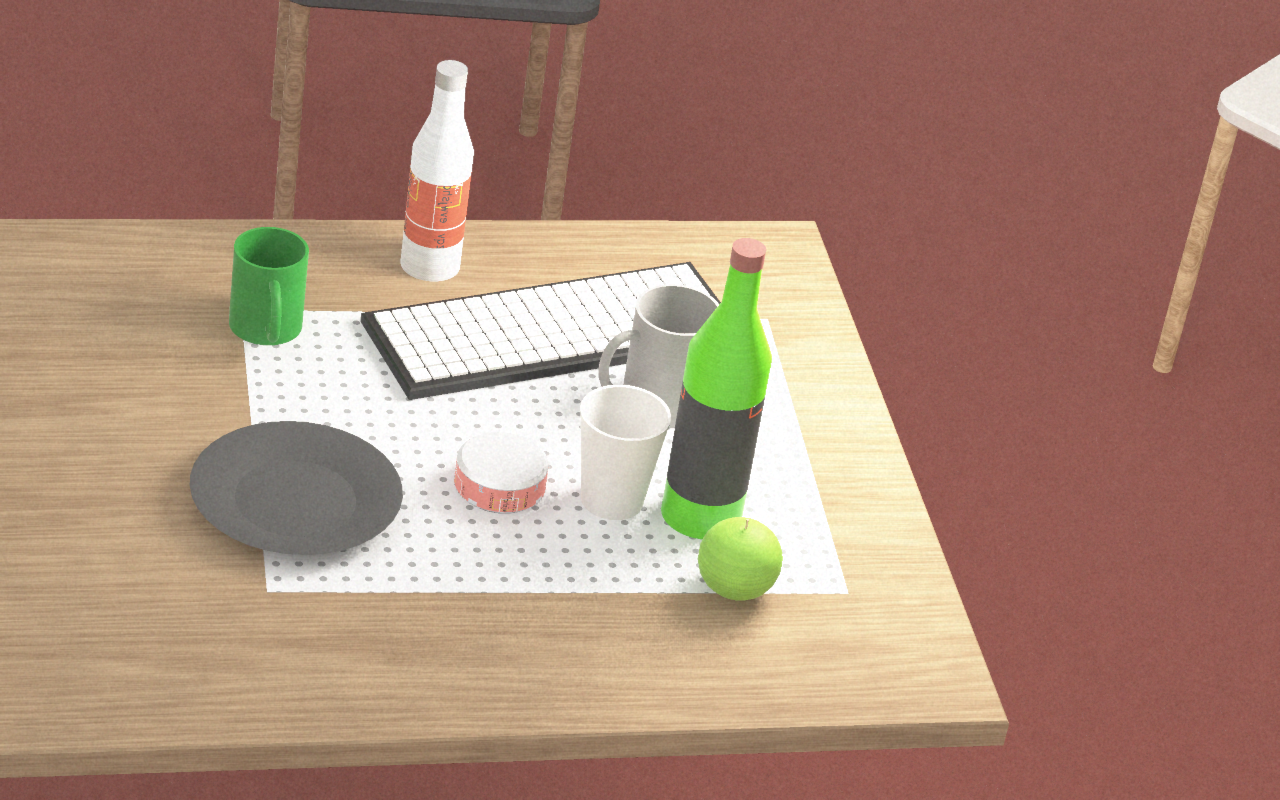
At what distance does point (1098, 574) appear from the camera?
15.080ft

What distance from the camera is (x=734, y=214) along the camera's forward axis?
5.176 meters

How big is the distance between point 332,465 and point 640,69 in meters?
2.396

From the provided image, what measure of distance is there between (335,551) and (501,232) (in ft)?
1.871

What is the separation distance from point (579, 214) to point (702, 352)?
2085 mm

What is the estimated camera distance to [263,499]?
10.229ft

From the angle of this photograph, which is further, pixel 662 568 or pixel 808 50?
pixel 808 50

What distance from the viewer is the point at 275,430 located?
3.182 metres

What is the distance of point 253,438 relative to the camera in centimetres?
317.0

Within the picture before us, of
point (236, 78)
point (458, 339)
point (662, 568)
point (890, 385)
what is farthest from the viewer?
point (236, 78)

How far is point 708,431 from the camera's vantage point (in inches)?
121.54

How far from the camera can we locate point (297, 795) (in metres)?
4.066

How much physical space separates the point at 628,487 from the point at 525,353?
0.808ft

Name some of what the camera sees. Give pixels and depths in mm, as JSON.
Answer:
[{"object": "mug", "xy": [268, 285], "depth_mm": 3268}, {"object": "bottle", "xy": [720, 404], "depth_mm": 3067}]

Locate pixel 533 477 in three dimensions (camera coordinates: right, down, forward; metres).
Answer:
(-0.097, 0.071, 3.144)

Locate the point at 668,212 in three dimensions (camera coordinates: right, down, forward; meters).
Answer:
(0.043, -0.281, 5.157)

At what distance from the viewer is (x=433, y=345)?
3320 millimetres

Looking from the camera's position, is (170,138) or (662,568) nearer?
(662,568)
